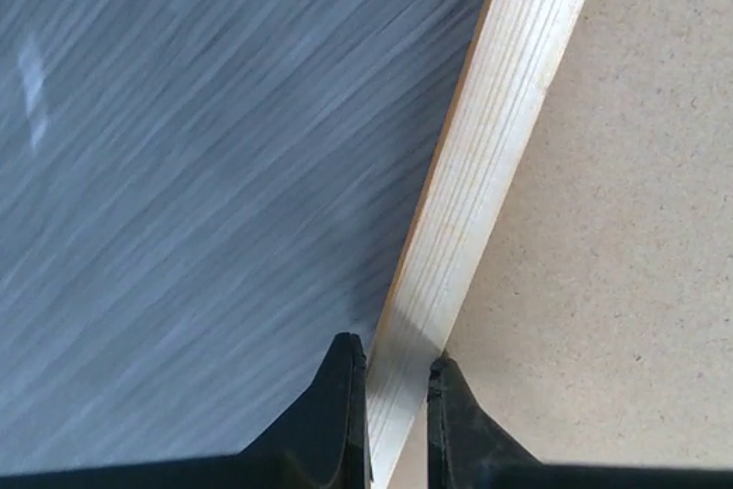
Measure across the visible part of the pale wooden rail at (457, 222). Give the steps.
Real size ≈ 1.6 cm
Endpoints: (418, 207), (489, 235)
Size in the image = √((489 − 418)² + (235 − 207)²) = 76 px
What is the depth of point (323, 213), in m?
0.143
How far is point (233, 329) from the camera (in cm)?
16.1
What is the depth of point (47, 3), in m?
0.122
